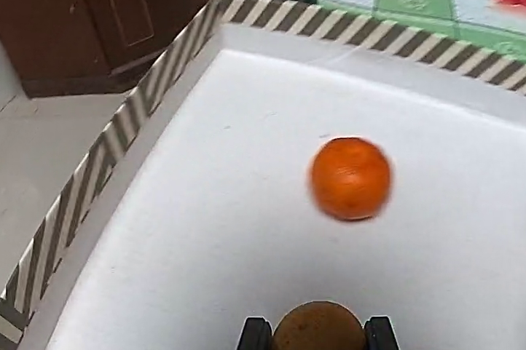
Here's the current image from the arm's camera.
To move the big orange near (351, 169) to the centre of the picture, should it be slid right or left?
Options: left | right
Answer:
left
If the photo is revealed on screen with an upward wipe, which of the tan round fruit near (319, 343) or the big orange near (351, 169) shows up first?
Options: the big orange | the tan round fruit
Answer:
the tan round fruit
